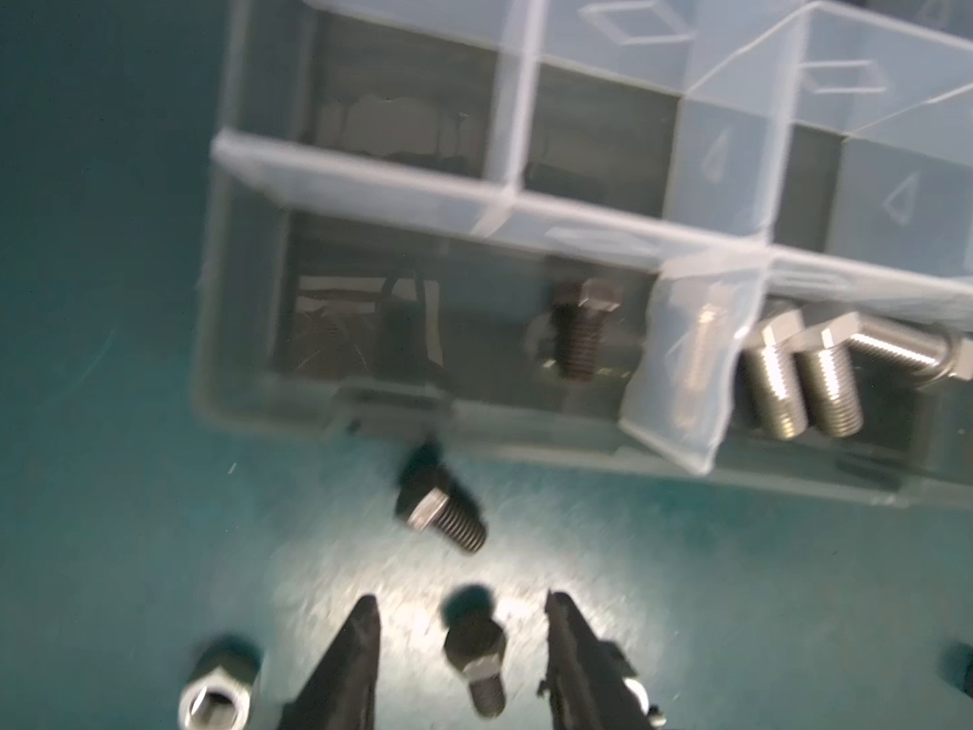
If the arm was aimed at the short black hex-head bolt near [475, 639] but stopped at the silver nut near [215, 704], on which side of its target did it miss, left or right?
left
Suppose a hand presses on the camera-view left side of the silver nut near [215, 704] and shoves it sideways; will the silver nut near [215, 704] go away from the gripper or toward the gripper?
toward the gripper
